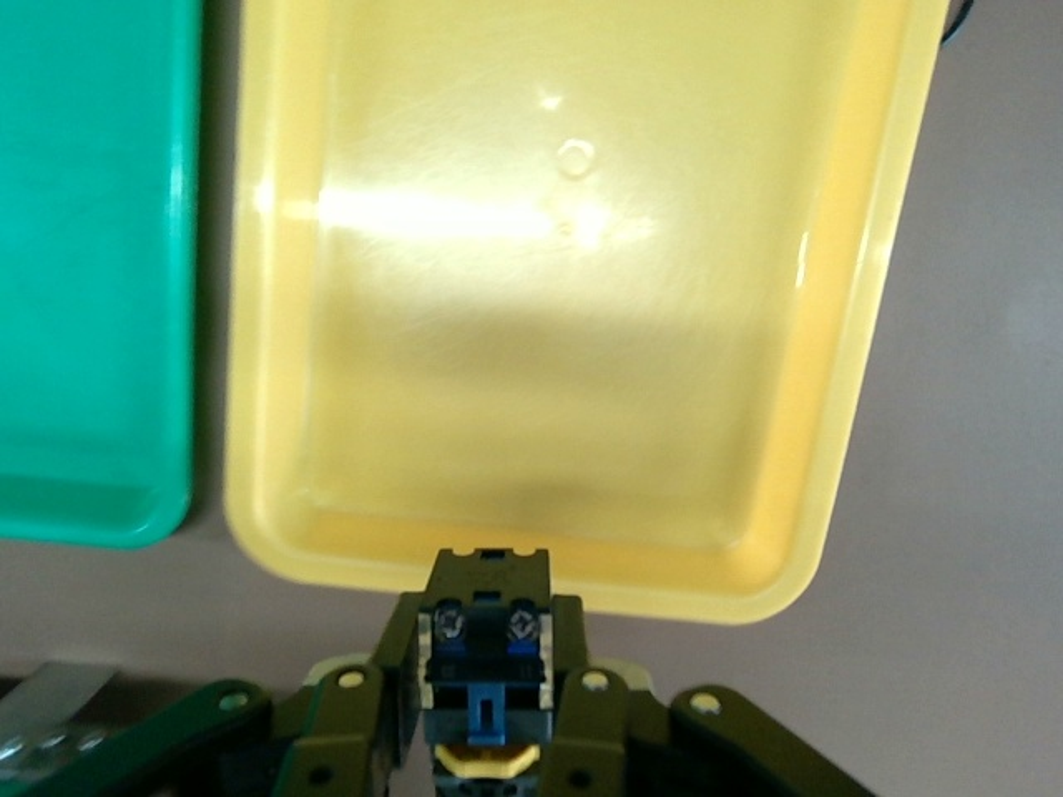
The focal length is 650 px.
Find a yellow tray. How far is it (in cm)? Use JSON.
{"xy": [565, 349], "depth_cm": 29.3}
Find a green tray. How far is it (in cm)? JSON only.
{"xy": [92, 266], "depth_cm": 28.0}
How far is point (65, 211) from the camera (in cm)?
27.5
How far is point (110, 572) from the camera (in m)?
0.307
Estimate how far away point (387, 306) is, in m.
0.287
